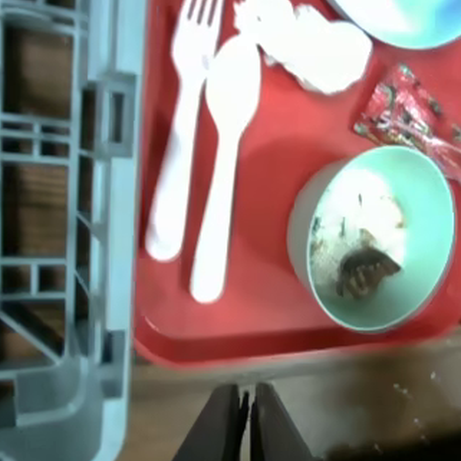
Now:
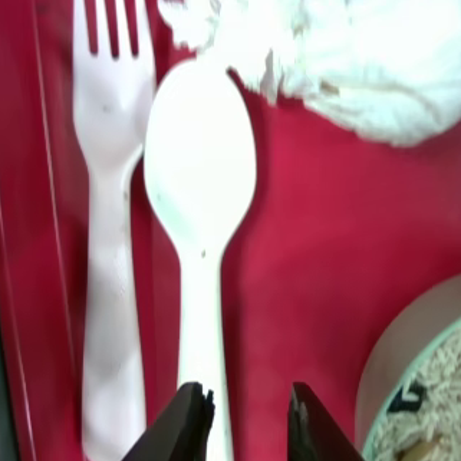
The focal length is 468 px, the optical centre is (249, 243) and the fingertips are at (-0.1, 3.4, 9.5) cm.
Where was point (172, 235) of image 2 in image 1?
[218, 122]
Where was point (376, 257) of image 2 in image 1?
[301, 150]
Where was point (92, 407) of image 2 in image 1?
[159, 215]
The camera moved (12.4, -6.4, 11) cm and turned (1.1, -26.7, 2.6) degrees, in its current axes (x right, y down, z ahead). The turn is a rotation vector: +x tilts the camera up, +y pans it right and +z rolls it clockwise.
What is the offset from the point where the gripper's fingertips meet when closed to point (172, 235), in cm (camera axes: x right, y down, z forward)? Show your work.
Same point in image 1: (218, 122)
Lens distortion: small
Corrected for the turn = (218, 122) rotated by (-1.1, 26.7, -2.6) degrees = (440, 119)
Disparity in x = 440 - 172 = 268 px
Pixels from centre = 440 - 249 = 191 px
Depth = (focal length * move right - pixels from centre * move ahead) / disparity = (468 * 12.4 - 191 * 11) / 268 = (5803.2 - 2101) / 268 = 3702.2 / 268 = 13.8 cm
Right of the camera = (x - centre x) * depth / focal length = (172 - 249) * 13.8 / 468 = -2.3 cm
Down from the camera = (y - centre y) * depth / focal length = (235 - 243) * 13.8 / 468 = -0.2 cm
Offset = (right, down, depth) - fingertips = (-2.3, -0.2, 13.8) - (-0.1, 3.4, 9.5) = (-2.2, -3.6, 4.3) cm
Between the fingers? no
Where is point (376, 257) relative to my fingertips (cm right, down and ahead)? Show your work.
Same point in image 1: (301, 150)
Lens distortion: small
Corrected for the turn = (301, 150) rotated by (-1.1, 26.7, -2.6) degrees = (547, 135)
Disparity in x = 547 - 376 = 171 px
Pixels from centre = 547 - 249 = 298 px
Depth = (focal length * move right - pixels from centre * move ahead) / disparity = (468 * 12.4 - 298 * 11) / 171 = (5803.2 - 3278) / 171 = 2525.2 / 171 = 14.8 cm
Right of the camera = (x - centre x) * depth / focal length = (376 - 249) * 14.8 / 468 = 4.0 cm
Down from the camera = (y - centre y) * depth / focal length = (257 - 243) * 14.8 / 468 = 0.4 cm
Offset = (right, down, depth) - fingertips = (4.0, 0.4, 14.8) - (-0.1, 3.4, 9.5) = (4.1, -3.0, 5.3) cm
Between the fingers? no
